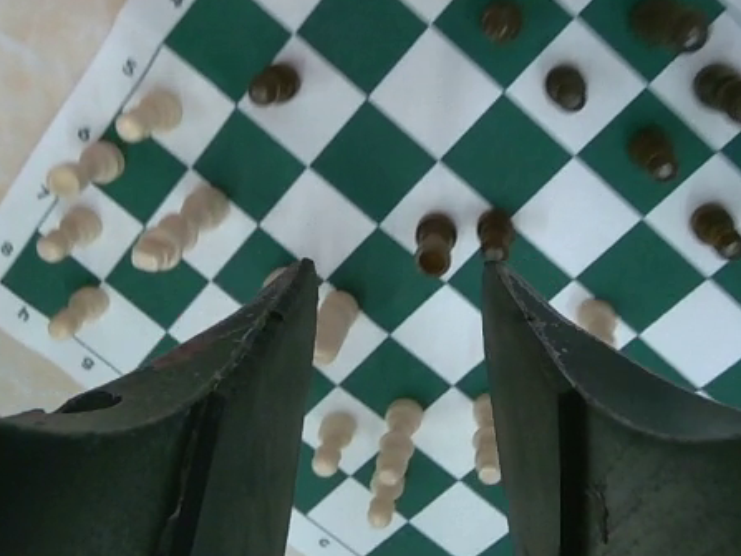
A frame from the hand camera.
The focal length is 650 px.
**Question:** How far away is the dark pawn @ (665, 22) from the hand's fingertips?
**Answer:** around 11.7 cm

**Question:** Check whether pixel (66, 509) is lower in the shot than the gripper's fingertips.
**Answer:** yes

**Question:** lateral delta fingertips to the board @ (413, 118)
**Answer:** 0.3 cm to the right

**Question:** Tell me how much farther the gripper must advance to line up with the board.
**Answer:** around 10.2 cm

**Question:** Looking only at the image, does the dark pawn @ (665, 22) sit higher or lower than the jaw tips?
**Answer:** higher

